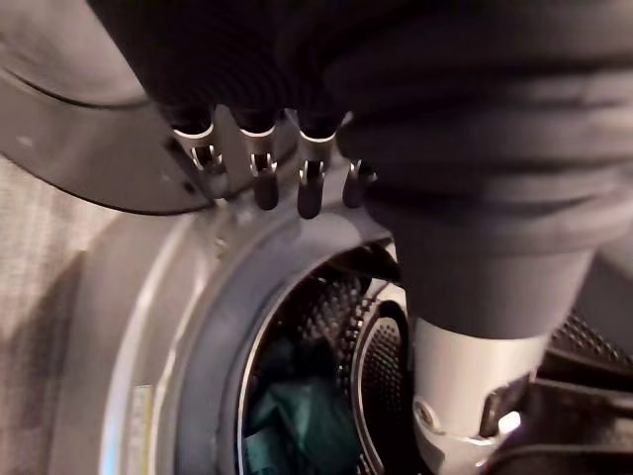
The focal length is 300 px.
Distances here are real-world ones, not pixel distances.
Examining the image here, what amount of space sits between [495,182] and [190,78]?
0.242 feet

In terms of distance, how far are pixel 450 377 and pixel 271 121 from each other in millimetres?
110

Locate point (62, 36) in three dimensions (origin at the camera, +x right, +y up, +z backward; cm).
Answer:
(-15.1, 12.2, -17.1)

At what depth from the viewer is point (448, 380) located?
8.4 cm

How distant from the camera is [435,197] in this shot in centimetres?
6.3

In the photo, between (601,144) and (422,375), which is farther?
(422,375)

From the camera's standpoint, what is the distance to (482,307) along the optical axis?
0.224 ft

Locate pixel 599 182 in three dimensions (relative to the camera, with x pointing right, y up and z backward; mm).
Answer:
(52, 12, -57)

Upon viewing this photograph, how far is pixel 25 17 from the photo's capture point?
0.16 meters

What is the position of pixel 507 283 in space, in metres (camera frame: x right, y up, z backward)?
(0.039, -0.008, -0.063)

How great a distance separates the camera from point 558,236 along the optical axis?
0.188ft

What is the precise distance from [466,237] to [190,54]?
71 mm

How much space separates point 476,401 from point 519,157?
2.58 inches

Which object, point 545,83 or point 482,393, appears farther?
point 482,393

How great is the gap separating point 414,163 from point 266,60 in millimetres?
39

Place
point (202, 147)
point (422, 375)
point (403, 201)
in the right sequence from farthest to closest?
point (202, 147) > point (422, 375) > point (403, 201)

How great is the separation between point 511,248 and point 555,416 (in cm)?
17.4

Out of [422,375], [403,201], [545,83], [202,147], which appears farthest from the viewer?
[202,147]

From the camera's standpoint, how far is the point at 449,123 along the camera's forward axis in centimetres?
5.2

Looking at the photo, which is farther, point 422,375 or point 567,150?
point 422,375

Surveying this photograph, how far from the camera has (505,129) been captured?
5.2cm

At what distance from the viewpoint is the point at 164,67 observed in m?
0.07

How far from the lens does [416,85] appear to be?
0.05 m
